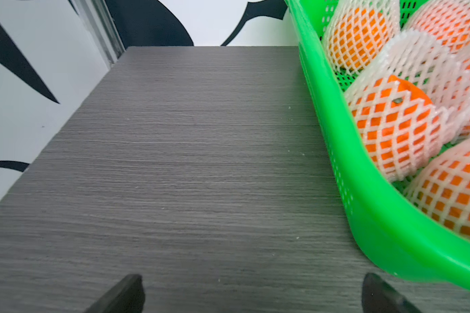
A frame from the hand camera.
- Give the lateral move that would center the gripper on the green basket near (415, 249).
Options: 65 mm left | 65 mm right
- 65 mm right
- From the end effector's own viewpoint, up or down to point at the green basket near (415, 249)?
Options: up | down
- up
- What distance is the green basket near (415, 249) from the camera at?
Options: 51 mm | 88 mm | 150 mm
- 88 mm
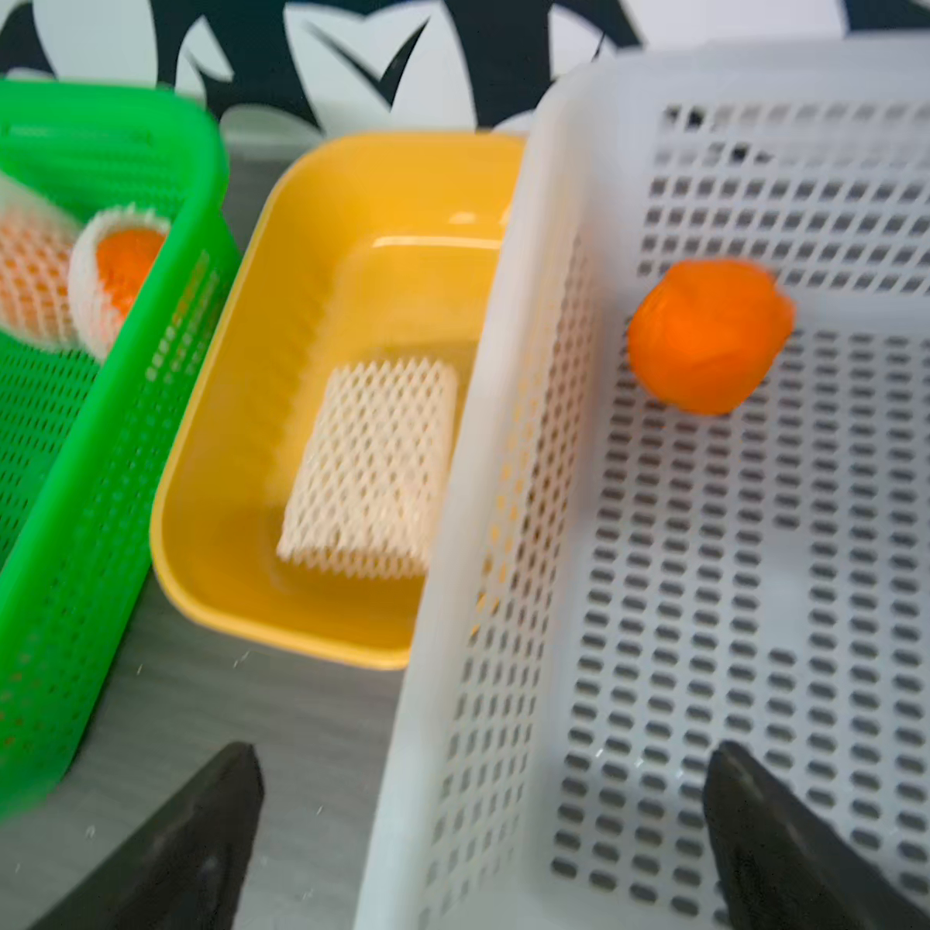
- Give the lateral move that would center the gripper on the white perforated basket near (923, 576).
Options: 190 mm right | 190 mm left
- 190 mm right
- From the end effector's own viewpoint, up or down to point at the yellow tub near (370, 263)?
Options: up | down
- up
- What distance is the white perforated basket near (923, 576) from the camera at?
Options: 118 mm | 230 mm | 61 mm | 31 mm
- 230 mm
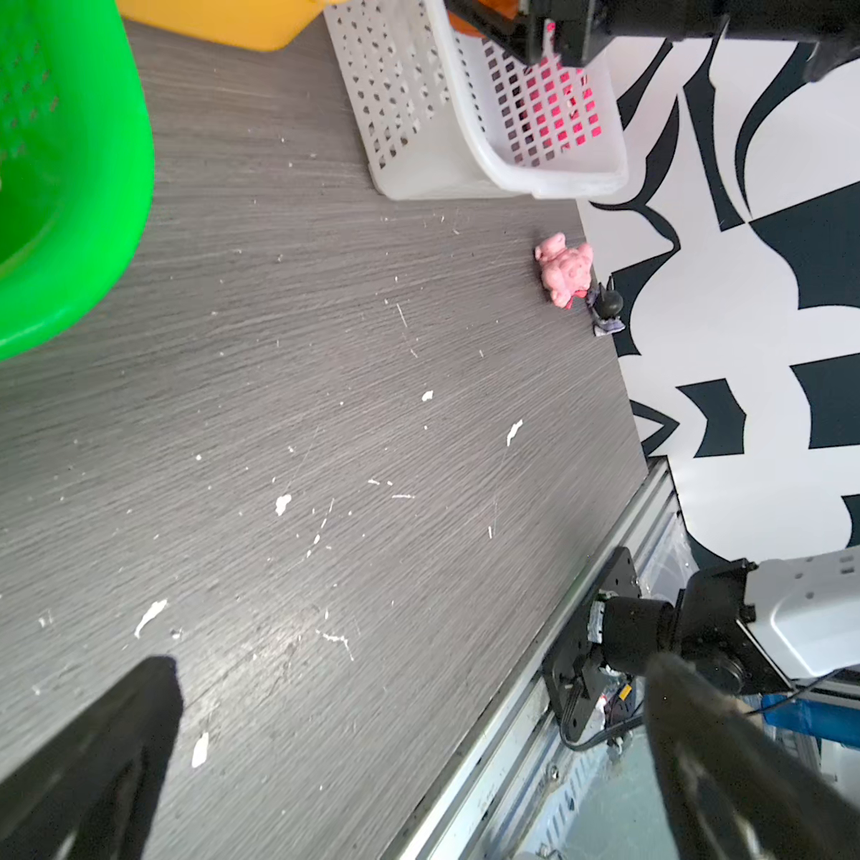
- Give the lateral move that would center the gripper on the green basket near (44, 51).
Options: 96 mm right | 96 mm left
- 96 mm left
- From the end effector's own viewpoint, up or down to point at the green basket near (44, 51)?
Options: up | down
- up
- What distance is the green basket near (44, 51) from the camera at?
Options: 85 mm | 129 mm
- 129 mm
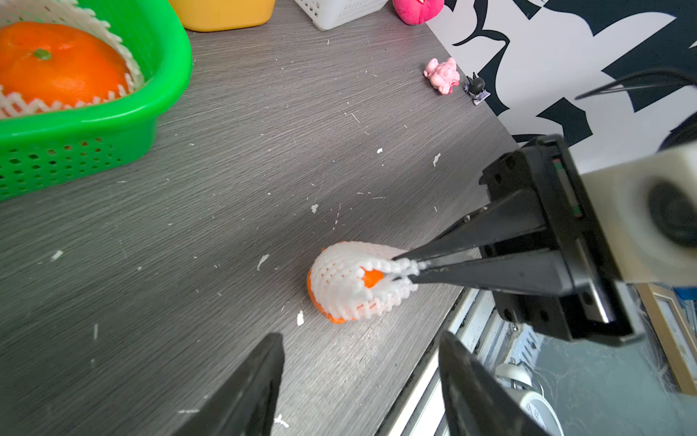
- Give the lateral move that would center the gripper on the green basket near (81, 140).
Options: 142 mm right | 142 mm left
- 142 mm left
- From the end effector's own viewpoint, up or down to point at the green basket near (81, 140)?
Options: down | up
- up
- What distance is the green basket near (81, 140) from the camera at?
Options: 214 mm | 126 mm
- 126 mm
